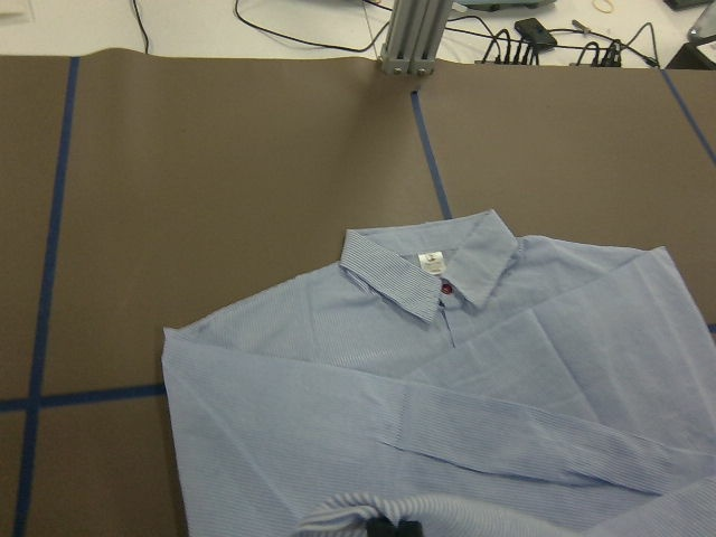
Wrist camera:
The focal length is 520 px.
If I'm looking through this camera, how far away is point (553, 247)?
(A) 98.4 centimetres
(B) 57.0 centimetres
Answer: (B)
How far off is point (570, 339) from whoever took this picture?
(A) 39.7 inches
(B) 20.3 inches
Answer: (B)
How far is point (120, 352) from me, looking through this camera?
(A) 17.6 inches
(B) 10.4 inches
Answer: (A)
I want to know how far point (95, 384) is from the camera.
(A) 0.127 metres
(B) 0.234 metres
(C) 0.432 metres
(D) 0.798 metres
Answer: (C)
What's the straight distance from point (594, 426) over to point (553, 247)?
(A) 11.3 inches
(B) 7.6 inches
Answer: (B)
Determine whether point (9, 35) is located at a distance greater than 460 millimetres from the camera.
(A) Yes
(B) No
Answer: (A)
